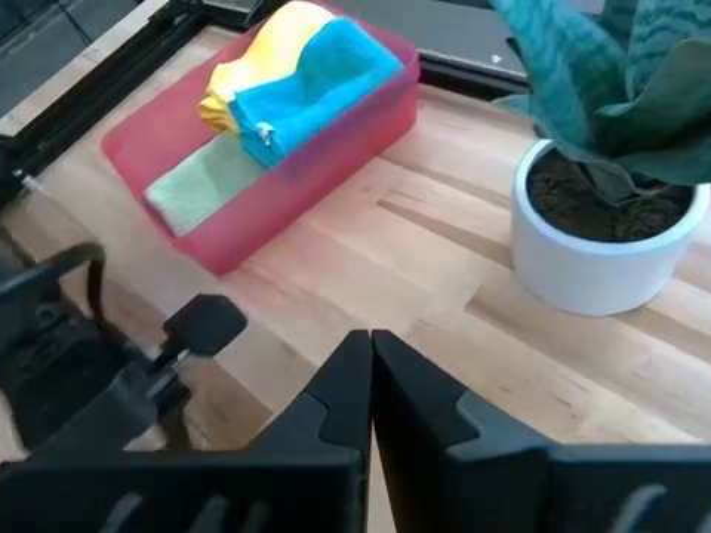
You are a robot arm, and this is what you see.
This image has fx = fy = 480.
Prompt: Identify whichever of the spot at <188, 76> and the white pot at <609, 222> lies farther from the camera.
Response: the spot at <188, 76>

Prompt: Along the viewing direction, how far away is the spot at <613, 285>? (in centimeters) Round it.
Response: 28 cm

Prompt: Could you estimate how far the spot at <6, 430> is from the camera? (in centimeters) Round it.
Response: 37 cm

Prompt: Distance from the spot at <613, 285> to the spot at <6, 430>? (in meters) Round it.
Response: 0.46 m

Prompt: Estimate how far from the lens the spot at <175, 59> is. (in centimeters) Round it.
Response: 63 cm

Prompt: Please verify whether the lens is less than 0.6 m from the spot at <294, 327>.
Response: yes

